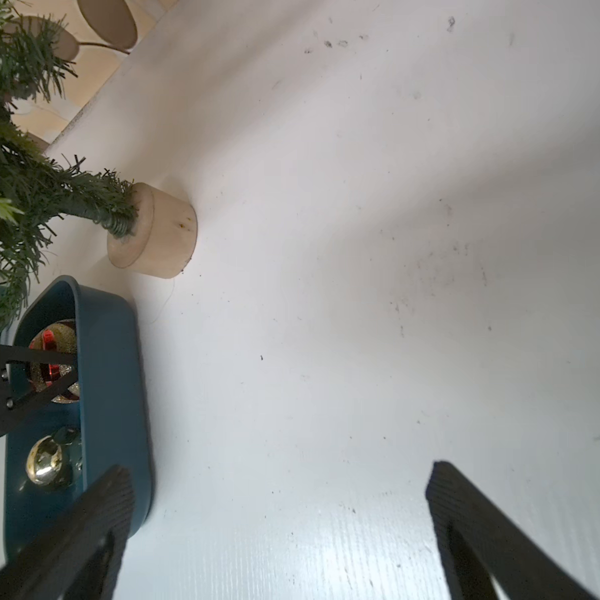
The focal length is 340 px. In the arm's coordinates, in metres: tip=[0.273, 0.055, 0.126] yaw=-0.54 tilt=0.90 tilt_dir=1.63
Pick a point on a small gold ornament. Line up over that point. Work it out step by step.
Small gold ornament: at (48, 460)
Where the gripper would land: (401, 433)
Offset right in the image ~ -0.345 m
Offset up in the image ~ -0.049 m
Image right, in the arm's axes = (cos(yaw), sin(yaw)) = (cos(-0.54), sin(-0.54)) = (0.858, -0.514)
Image up, in the arm's axes = (-sin(yaw), cos(yaw)) = (0.514, 0.858)
Move = offset right * image right + offset up * image up = -0.345 * (0.858, -0.514) + (-0.049) * (0.514, 0.858) = (-0.321, 0.135) m
Target = tip + move = (0.273, 0.055) + (-0.321, 0.135) = (-0.048, 0.190) m
Length of the move = sqrt((-0.321)**2 + 0.135**2) = 0.348 m
Lined up before the move (within 0.02 m)? 0.348 >= 0.02, so no
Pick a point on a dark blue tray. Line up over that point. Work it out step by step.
Dark blue tray: at (113, 389)
Where the gripper would land: (401, 433)
Offset right in the image ~ -0.245 m
Offset up in the image ~ 0.019 m
Image right, in the arm's axes = (cos(yaw), sin(yaw)) = (cos(-0.54), sin(-0.54)) = (0.858, -0.514)
Image up, in the arm's axes = (-sin(yaw), cos(yaw)) = (0.514, 0.858)
Move = offset right * image right + offset up * image up = -0.245 * (0.858, -0.514) + 0.019 * (0.514, 0.858) = (-0.200, 0.142) m
Target = tip + move = (0.273, 0.055) + (-0.200, 0.142) = (0.073, 0.197) m
Length of the move = sqrt((-0.200)**2 + 0.142**2) = 0.245 m
Lined up before the move (within 0.02 m)? 0.245 >= 0.02, so no
